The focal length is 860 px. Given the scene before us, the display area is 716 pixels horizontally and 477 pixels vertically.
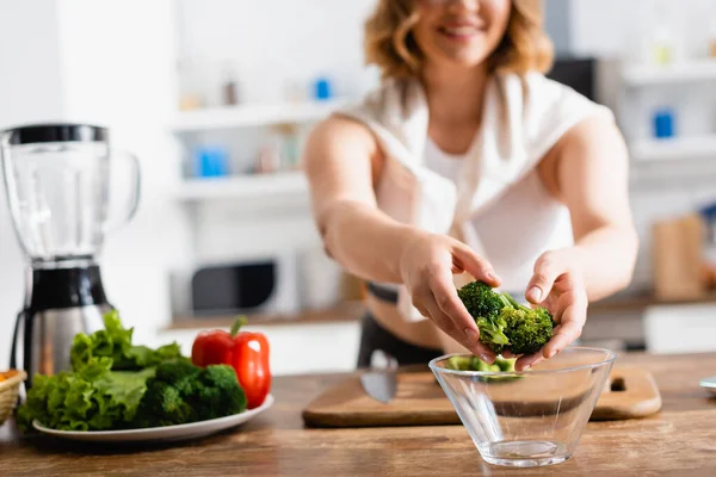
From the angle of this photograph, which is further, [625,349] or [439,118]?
[625,349]

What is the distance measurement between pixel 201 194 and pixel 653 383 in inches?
109

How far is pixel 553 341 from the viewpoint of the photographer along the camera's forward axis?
2.82 feet

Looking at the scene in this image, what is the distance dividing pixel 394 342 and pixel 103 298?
0.60m

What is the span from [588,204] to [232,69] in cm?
280

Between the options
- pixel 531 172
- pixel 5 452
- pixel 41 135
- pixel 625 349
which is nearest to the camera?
pixel 5 452

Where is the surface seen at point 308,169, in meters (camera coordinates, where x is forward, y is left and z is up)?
(1.54, 0.09, 0.12)

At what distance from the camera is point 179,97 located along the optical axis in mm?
3914

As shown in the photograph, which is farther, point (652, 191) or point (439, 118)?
point (652, 191)

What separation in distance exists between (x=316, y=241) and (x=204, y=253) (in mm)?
534

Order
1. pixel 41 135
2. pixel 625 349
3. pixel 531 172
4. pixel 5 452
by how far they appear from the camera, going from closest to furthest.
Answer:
pixel 5 452
pixel 41 135
pixel 531 172
pixel 625 349

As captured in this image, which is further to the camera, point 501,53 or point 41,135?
point 501,53

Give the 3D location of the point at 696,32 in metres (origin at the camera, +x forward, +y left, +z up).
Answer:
(3.63, -1.43, 0.87)

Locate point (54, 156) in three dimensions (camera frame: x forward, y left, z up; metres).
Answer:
(1.69, 0.60, 0.16)

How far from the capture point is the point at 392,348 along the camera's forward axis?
1.69 metres

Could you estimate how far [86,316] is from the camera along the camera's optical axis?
1.30m

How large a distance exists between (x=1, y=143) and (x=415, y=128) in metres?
0.72

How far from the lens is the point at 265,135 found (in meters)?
3.92

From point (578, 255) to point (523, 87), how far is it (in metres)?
0.62

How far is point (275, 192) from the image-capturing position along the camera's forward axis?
3682 millimetres

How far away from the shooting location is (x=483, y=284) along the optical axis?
91 cm

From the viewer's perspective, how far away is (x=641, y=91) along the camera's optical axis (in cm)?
364

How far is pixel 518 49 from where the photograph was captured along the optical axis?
5.23 ft
